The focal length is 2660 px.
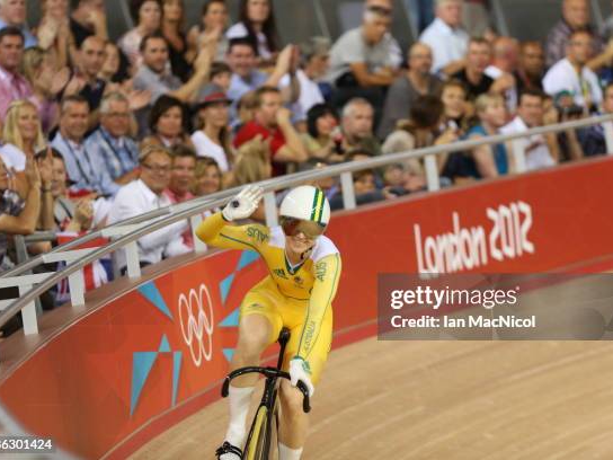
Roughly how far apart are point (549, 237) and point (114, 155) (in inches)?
219

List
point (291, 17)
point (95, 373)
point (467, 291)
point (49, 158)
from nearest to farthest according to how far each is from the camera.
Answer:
point (95, 373) < point (49, 158) < point (467, 291) < point (291, 17)

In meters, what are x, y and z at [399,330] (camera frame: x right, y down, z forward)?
(0.69, 0.75, 19.72)

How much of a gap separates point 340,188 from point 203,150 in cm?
106

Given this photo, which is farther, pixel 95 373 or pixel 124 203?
pixel 124 203

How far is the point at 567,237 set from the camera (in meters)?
22.6

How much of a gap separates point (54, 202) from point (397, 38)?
1077cm

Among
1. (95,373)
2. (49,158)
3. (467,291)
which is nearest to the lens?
(95,373)

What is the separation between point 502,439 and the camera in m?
14.9

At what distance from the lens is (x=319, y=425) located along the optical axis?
51.3 ft

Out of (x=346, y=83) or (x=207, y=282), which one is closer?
(x=207, y=282)

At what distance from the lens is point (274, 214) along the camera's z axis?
17.5 m

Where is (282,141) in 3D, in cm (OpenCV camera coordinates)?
(-18, -67, 2005)

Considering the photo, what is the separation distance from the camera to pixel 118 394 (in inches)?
548

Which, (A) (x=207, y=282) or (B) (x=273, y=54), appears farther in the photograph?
(B) (x=273, y=54)

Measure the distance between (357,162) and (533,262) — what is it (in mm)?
3782

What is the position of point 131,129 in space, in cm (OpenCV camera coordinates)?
(-122, -70, 1854)

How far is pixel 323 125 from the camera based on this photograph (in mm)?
20593

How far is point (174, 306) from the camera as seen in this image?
15479mm

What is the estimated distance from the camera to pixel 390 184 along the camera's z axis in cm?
2006

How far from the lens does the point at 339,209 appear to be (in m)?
19.3

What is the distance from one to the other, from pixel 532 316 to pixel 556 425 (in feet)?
16.2

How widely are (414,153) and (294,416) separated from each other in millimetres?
7658
